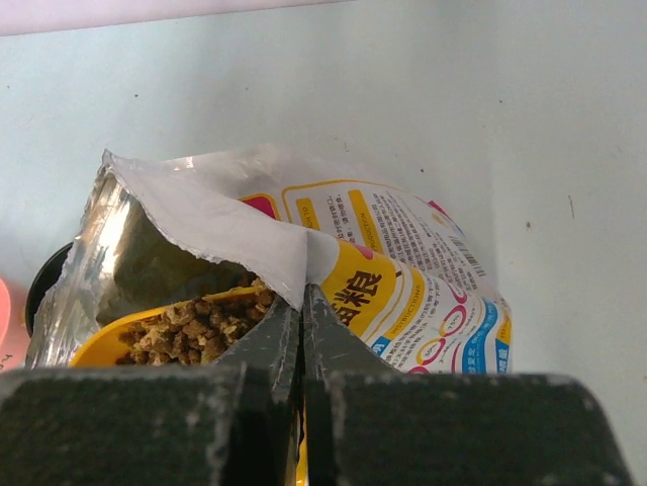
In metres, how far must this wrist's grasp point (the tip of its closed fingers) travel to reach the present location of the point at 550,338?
0.325

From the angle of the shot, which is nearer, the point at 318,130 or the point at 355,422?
the point at 355,422

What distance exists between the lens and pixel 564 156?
0.458 meters

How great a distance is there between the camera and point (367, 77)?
541mm

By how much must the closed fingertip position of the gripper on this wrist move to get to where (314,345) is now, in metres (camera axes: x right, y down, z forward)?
(0.006, 0.004, -0.057)

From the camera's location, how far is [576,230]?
0.425 meters

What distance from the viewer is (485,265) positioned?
1.392 ft

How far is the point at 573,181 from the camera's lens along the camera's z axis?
445 millimetres

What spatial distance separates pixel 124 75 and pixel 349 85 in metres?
0.331

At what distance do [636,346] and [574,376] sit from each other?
0.058 m

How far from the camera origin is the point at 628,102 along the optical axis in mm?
471

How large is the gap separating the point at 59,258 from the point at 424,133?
0.420 m

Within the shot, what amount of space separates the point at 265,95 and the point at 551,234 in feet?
1.207

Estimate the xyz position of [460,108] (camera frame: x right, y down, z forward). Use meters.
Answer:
(0.155, -0.152, 0.501)

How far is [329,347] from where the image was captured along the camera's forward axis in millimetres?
91

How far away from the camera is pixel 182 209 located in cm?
14.8

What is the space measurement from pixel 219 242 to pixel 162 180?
43 mm

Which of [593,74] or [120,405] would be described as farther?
[593,74]

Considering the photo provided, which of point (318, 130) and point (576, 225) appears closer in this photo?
point (576, 225)

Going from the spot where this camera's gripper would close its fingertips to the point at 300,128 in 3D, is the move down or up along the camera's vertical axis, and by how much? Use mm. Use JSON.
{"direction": "up", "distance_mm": 156}

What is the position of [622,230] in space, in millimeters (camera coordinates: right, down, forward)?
(280, -12, 419)

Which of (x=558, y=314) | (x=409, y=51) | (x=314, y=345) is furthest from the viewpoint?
(x=409, y=51)

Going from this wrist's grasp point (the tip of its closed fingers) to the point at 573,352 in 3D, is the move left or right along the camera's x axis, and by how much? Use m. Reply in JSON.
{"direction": "right", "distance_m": 0.224}

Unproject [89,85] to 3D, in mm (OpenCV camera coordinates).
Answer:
(-343, -230, 618)

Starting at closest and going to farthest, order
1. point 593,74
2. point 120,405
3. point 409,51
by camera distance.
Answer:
point 120,405 < point 593,74 < point 409,51

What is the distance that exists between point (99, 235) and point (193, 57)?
0.495m

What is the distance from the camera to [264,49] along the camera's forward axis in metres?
0.589
